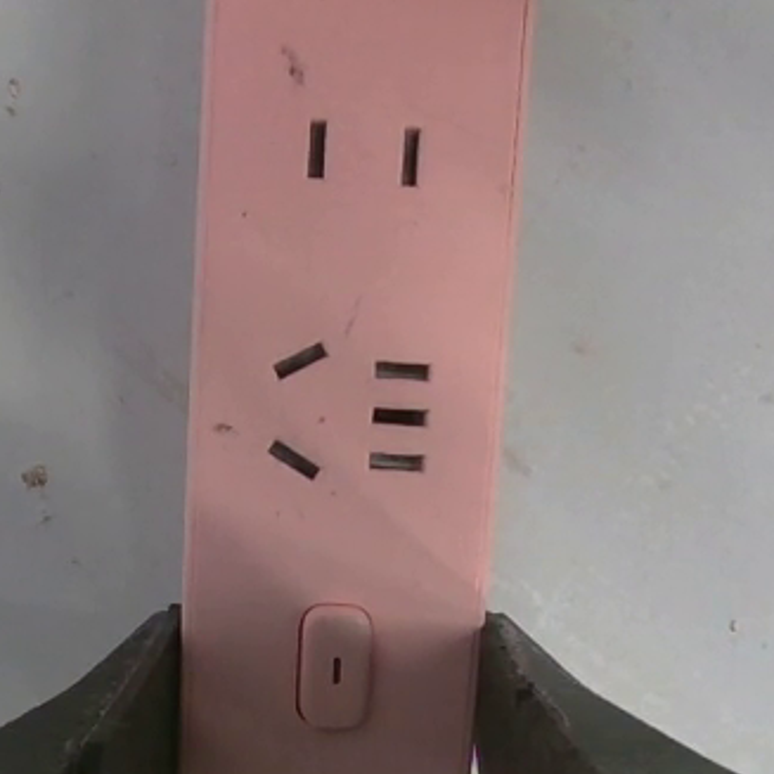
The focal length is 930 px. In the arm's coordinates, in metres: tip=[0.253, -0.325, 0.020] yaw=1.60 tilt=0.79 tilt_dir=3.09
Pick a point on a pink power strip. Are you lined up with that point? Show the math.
Pink power strip: pixel (358, 308)
Going straight down, the gripper lands at: (330, 637)
Error right in the image ≈ 0.003 m
Error up in the image ≈ 0.050 m
Image right, in the arm's axes = (cos(yaw), sin(yaw)) = (cos(1.60), sin(1.60)) = (-0.029, 1.000)
Image up, in the arm's axes = (-sin(yaw), cos(yaw)) = (-1.000, -0.029)
Move = error right × image right + error up × image up = 0.003 × (-0.029, 1.000) + 0.050 × (-1.000, -0.029) = (-0.050, 0.002) m
New position = tip + move = (0.253, -0.325) + (-0.050, 0.002) = (0.203, -0.323) m
Length of the move = √((-0.050)² + 0.002²) = 0.050 m
Lined up (within 0.02 m)? 0.050 ≥ 0.02, so no
